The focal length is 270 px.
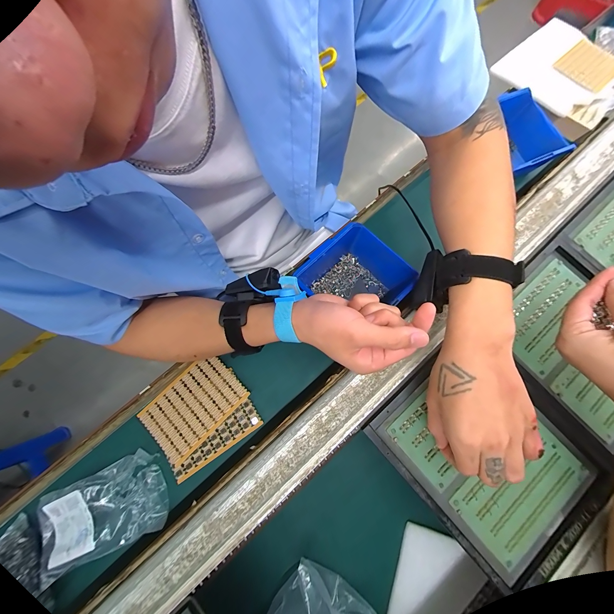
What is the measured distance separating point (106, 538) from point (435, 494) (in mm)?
381

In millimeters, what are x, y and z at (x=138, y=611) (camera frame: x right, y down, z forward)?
(-162, 292, 255)

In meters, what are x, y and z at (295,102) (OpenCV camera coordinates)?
(-0.009, -0.150, 0.195)

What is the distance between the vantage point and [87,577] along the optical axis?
0.301 meters

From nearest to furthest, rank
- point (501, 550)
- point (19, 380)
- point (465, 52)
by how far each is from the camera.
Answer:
point (465, 52) → point (501, 550) → point (19, 380)

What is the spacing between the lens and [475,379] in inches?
9.34

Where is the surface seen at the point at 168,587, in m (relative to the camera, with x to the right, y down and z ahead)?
(-0.136, 0.274, 0.260)

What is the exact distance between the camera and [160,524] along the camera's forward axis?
31.7 centimetres

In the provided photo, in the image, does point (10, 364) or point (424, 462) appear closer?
point (424, 462)

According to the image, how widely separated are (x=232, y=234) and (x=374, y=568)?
0.488m

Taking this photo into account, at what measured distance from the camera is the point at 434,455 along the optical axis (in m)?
0.300

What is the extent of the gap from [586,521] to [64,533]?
589 mm

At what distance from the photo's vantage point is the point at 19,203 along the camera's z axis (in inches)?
6.25

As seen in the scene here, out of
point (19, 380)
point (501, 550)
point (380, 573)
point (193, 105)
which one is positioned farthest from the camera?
point (19, 380)

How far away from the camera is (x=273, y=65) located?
17.6cm

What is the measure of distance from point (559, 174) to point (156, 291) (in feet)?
1.818

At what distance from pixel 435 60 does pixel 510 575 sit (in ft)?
1.602

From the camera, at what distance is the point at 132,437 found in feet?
1.454

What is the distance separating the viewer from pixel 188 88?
17.0cm

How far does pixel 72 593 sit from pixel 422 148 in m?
1.616

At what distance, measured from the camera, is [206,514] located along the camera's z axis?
0.898 feet

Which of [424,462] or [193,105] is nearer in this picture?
[193,105]

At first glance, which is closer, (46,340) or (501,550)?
(501,550)
